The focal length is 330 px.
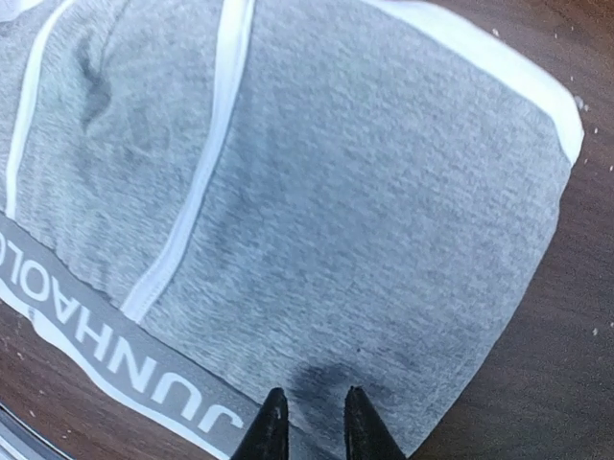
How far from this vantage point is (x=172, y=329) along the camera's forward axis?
0.357 feet

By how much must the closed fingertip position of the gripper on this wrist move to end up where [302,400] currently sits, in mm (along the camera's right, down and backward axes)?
(-5, 5, -10)

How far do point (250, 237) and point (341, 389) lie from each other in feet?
0.199

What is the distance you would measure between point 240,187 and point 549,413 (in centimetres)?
15.7

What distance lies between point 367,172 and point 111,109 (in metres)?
0.108

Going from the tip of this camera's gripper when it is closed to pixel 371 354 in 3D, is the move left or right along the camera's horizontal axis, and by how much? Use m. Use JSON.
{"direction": "right", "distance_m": 0.019}

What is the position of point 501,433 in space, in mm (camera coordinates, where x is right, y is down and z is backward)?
(77, 84, -99)

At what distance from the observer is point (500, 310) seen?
10.1 cm

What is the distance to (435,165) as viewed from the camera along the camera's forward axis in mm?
105

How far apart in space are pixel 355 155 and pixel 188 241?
65 millimetres

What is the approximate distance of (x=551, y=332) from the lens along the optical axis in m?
0.099

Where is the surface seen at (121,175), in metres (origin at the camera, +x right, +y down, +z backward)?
(-0.075, -0.020, -0.113)

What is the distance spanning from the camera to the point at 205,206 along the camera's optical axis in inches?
4.32

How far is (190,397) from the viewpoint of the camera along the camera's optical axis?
0.106 meters

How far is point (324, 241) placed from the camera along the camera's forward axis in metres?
0.106

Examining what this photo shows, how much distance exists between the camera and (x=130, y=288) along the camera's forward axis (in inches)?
4.36

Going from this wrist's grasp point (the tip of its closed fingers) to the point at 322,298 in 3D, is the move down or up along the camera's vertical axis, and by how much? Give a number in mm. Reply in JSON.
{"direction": "up", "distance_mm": 31}

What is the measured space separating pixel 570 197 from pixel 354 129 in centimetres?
9.1

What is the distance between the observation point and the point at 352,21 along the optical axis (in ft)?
0.357

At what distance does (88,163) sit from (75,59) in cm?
6.1

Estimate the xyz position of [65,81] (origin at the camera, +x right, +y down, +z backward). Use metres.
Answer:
(-0.121, -0.072, -0.118)

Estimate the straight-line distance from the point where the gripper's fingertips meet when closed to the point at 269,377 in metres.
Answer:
0.020
